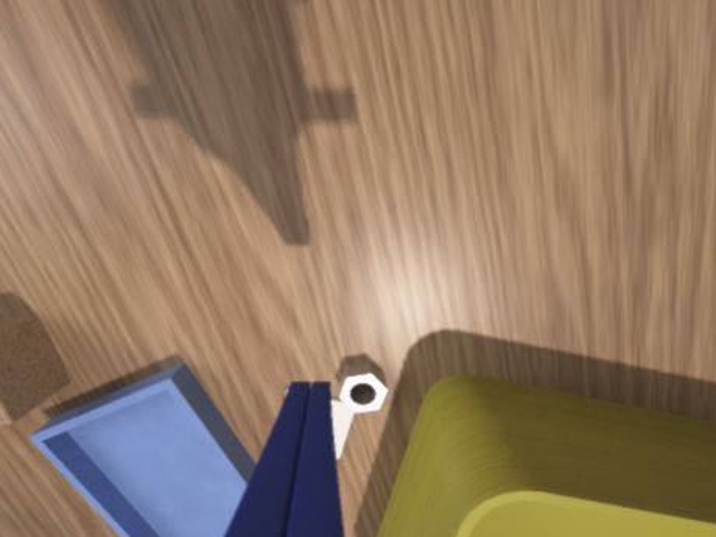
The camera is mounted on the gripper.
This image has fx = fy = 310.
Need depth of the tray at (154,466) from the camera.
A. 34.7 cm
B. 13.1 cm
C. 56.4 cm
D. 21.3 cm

D

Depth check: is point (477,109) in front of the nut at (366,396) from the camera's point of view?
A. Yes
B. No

A

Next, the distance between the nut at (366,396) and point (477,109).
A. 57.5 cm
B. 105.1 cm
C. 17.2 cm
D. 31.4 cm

C

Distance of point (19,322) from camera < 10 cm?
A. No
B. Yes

A

